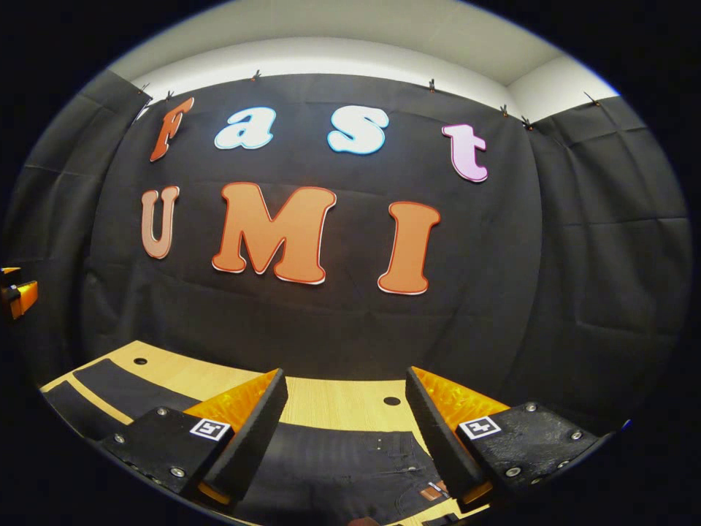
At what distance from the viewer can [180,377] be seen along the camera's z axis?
492 mm

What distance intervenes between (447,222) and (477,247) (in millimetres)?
153

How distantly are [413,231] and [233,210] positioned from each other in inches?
21.27

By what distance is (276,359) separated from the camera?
26.02 inches

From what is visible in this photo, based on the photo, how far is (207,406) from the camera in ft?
0.25

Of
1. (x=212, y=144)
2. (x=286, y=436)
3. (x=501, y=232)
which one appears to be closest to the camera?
(x=286, y=436)

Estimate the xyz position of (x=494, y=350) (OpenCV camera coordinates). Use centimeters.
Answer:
(60.0, 40.1, 76.1)

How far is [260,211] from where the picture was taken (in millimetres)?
606

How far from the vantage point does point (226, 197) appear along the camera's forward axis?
23.20 inches

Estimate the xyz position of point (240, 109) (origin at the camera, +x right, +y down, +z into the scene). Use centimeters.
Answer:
(-37.1, -60.9, 56.6)

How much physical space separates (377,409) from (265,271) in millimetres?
558

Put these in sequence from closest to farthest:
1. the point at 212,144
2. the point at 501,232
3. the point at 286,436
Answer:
the point at 286,436 → the point at 212,144 → the point at 501,232

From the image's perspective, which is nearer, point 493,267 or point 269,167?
point 269,167

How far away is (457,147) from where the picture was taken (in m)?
0.68

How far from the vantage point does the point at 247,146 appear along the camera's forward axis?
58.8 centimetres

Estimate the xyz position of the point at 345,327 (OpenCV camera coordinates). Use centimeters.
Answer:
(-1.6, 22.3, 68.1)

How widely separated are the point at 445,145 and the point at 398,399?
0.97 metres

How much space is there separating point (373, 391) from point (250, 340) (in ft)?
1.44

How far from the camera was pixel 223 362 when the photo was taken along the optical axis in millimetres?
640

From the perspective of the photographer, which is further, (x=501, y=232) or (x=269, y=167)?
(x=501, y=232)

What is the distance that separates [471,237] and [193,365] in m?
1.07

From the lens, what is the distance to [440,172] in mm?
677

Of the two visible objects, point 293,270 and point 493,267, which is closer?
point 293,270
